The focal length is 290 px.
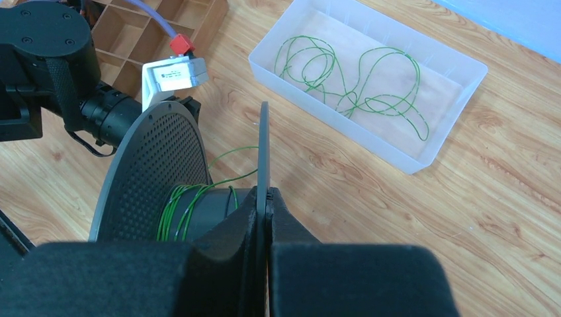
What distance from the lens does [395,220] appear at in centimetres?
39.4

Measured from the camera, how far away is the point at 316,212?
16.01 inches

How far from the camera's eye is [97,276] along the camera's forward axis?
3.1cm

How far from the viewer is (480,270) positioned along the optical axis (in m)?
0.37

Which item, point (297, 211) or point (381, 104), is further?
point (381, 104)

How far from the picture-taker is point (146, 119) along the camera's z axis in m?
0.14

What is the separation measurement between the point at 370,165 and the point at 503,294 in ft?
0.76

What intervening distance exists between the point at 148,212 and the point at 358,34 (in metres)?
0.45

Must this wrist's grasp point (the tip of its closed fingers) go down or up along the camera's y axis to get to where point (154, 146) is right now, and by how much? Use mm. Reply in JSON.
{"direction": "up", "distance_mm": 25}

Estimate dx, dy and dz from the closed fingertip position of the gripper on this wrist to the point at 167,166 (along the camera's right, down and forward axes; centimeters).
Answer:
(-6.1, -1.3, 2.3)

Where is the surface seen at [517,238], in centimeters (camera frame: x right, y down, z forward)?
(32.0, 11.0, 37.5)

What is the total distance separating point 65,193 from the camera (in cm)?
44.6

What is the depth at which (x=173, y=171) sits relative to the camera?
18.0 cm

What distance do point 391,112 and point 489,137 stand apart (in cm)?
14.5

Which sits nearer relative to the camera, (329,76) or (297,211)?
(297,211)

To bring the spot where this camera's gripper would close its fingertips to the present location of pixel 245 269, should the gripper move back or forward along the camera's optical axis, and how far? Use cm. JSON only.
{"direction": "back", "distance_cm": 8.5}

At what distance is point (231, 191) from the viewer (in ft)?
0.62

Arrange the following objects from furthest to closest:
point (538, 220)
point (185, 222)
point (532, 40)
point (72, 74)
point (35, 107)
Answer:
point (532, 40) → point (538, 220) → point (35, 107) → point (72, 74) → point (185, 222)

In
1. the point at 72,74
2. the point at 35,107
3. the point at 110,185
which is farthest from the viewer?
the point at 35,107

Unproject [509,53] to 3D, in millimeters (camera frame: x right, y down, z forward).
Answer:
(364, -163, 443)

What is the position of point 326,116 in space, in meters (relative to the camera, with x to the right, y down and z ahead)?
(0.070, -0.058, 0.412)

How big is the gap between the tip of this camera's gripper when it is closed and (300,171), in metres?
0.28

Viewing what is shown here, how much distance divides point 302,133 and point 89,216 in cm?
35.2

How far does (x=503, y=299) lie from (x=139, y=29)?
69.6 centimetres

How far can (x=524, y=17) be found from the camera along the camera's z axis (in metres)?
0.42

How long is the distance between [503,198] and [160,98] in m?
0.46

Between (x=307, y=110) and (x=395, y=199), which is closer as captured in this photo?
(x=395, y=199)
